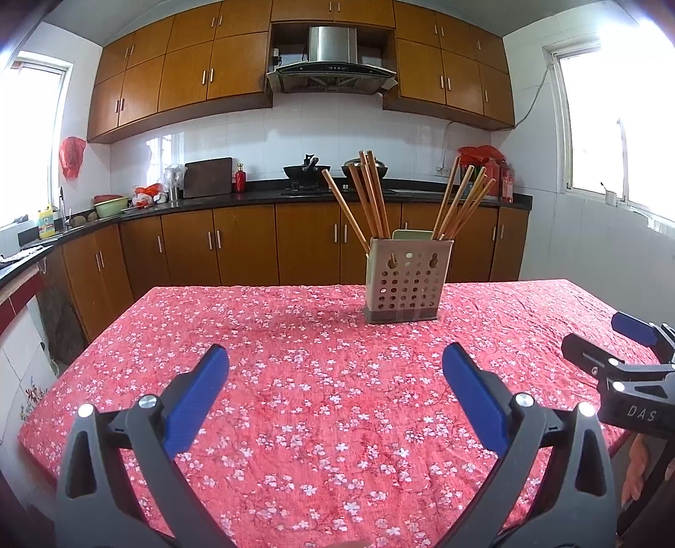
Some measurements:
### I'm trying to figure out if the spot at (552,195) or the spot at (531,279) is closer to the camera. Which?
The spot at (552,195).

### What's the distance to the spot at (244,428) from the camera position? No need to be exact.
0.2 m.

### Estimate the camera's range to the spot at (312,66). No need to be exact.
1.2 m.

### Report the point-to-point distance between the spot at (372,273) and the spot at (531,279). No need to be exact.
2.0 m.

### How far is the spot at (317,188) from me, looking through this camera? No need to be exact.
1.6 m.

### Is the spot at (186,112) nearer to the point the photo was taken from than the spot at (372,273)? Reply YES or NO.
NO.

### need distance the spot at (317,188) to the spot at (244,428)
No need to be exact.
1.6 m.

